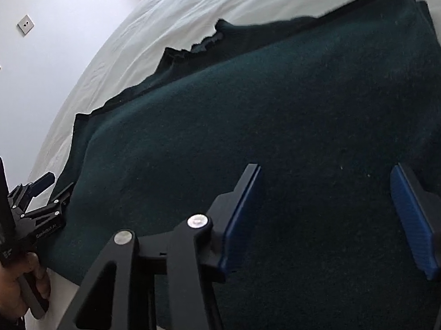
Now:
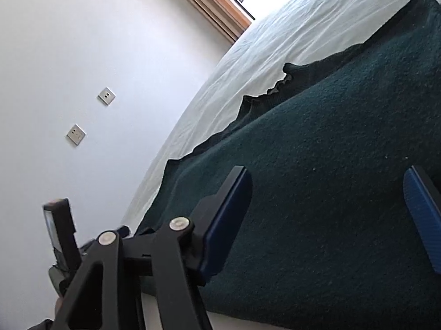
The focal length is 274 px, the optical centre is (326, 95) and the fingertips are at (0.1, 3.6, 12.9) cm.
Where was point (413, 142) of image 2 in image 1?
[378, 161]
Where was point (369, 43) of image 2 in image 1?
[323, 20]
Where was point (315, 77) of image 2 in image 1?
[252, 42]
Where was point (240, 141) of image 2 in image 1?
[160, 106]
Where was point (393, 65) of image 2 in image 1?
[354, 57]
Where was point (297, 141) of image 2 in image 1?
[231, 126]
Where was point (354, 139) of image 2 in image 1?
[301, 136]
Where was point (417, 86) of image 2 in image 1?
[384, 92]
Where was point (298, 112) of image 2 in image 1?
[231, 86]
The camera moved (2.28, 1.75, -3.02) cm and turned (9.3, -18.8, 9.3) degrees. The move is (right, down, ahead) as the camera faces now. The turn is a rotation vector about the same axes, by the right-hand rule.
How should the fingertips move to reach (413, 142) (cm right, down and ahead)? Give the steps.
Same point in image 1: (378, 161)
Lens distortion: small
With the camera's turn undone = (378, 161) rotated by (-9.3, 18.8, -9.3) degrees = (504, 204)
Shift in x = 504 - 413 = 91 px
Pixels from centre = 504 - 326 = 178 px
Depth = (focal length * move right - pixels from centre * move ahead) / shift = (274 * 2.28 - 178 * (-3.02)) / 91 = (624.72 - (-537.56)) / 91 = 1162.28 / 91 = 12.8 cm
Right of the camera ~ 4.2 cm
Down from the camera ~ 2.3 cm
From the fingertips = (right, down, depth) - fingertips = (4.2, 2.3, 12.8) - (0.1, 3.6, 12.9) = (4.1, -1.3, -0.1) cm
Between the fingers? maybe
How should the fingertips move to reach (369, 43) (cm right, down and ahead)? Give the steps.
Same point in image 1: (323, 20)
Lens distortion: small
With the camera's turn undone = (323, 20) rotated by (-9.3, 18.8, -9.3) degrees = (405, 58)
Shift in x = 405 - 369 = 36 px
Pixels from centre = 405 - 326 = 79 px
Depth = (focal length * move right - pixels from centre * move ahead) / shift = (274 * 2.28 - 79 * (-3.02)) / 36 = (624.72 - (-238.58)) / 36 = 863.3 / 36 = 24.0 cm
Right of the camera = (x - centre x) * depth / focal length = (369 - 326) * 24.0 / 274 = 3.8 cm
Down from the camera = (y - centre y) * depth / focal length = (43 - 95) * 24.0 / 274 = -4.6 cm
From the fingertips = (right, down, depth) - fingertips = (3.8, -4.6, 24.0) - (0.1, 3.6, 12.9) = (3.7, -8.2, 11.1) cm
Between the fingers? no
